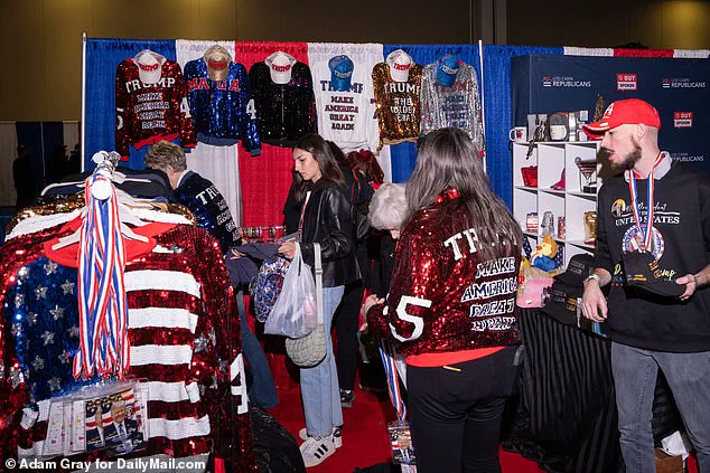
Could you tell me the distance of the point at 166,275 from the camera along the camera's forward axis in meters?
2.24

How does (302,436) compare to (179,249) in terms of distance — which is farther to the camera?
(302,436)

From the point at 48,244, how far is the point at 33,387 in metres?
0.44

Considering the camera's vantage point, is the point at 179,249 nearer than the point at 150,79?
Yes

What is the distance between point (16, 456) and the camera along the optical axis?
2.15 m

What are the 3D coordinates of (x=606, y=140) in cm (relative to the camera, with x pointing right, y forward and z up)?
(97, 271, 37)

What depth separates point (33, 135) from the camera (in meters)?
11.3

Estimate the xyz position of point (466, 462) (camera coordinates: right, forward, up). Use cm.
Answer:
(38, 242, -78)

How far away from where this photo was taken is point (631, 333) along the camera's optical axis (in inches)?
105

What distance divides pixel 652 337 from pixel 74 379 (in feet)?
6.65

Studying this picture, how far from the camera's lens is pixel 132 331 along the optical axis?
89.3 inches

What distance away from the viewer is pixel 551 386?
3.63m

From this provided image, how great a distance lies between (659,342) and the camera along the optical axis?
2.59m

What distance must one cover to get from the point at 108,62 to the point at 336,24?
271 inches

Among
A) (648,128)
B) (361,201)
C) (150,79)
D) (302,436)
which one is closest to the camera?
(648,128)

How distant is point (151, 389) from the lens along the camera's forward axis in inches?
90.8

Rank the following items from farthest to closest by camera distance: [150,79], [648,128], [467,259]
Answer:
[150,79] → [648,128] → [467,259]

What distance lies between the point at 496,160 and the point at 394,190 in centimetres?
397

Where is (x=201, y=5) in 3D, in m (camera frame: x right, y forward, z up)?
(-2.54, 11.58, 3.82)

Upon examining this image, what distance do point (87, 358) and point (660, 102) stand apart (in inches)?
249

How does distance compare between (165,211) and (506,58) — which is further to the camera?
(506,58)

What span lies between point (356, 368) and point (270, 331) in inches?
53.9

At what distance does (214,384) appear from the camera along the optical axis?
2406mm
